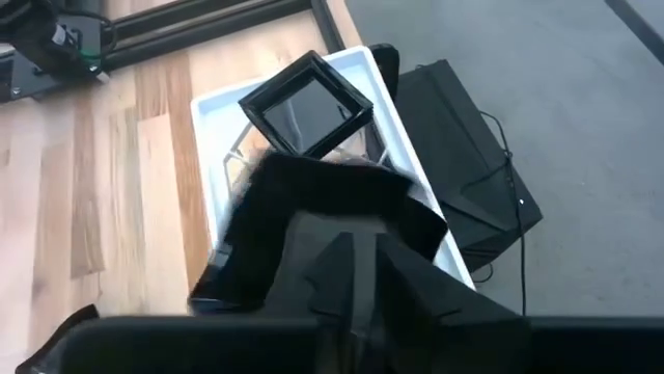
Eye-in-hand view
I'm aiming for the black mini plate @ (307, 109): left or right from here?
Left

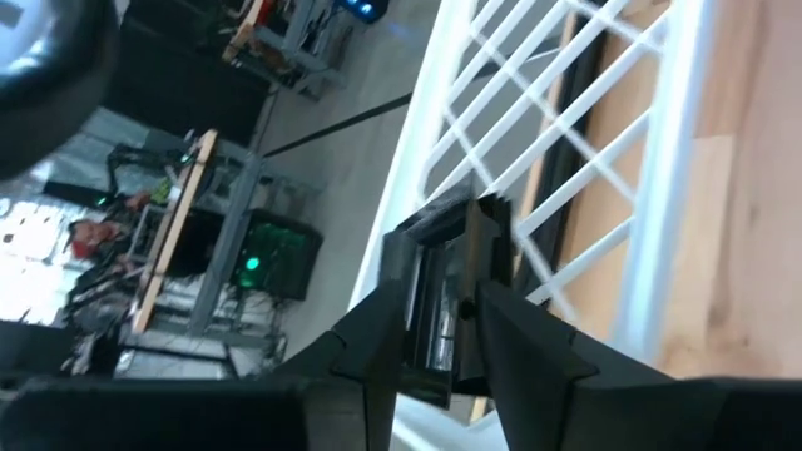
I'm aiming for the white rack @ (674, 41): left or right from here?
Right

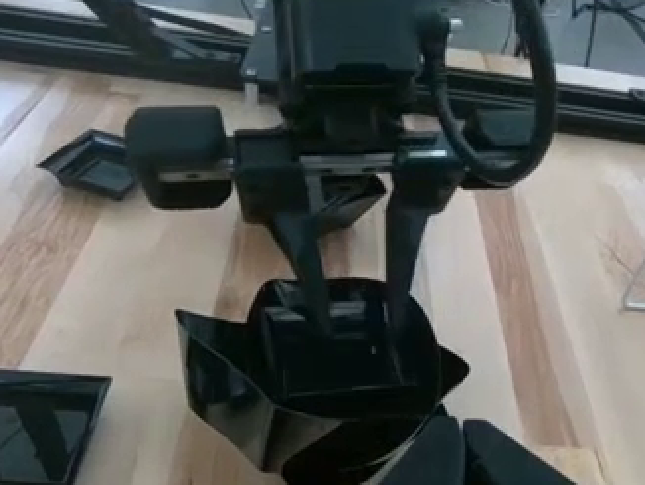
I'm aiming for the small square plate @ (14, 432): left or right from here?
Left

